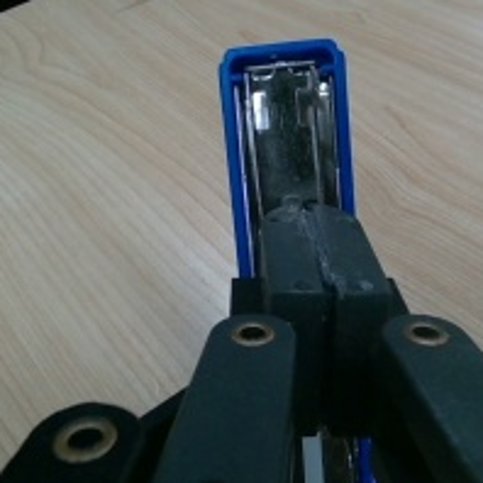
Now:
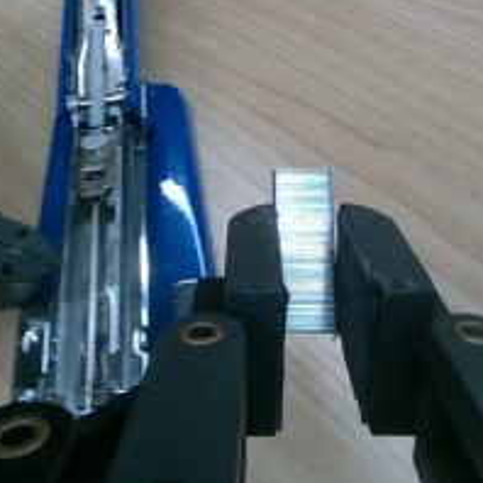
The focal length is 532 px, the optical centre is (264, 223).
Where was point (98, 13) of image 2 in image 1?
hidden
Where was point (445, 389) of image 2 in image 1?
on the gripper
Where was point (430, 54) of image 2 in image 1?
out of view
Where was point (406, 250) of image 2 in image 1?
on the gripper
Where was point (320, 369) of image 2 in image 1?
out of view
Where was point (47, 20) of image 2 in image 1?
[213, 292]
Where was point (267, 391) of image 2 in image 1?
on the gripper
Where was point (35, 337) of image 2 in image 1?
out of view
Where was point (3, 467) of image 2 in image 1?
on the gripper
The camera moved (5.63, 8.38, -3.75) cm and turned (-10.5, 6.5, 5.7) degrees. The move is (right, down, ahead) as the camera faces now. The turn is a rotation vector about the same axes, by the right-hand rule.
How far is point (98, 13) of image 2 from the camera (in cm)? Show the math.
Same point in image 1: hidden, so can't triangulate
Estimated depth ≈ 18.6 cm
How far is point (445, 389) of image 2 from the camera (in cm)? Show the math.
Same point in image 1: it moves with the camera, so can't triangulate
Estimated depth ≈ 6.4 cm
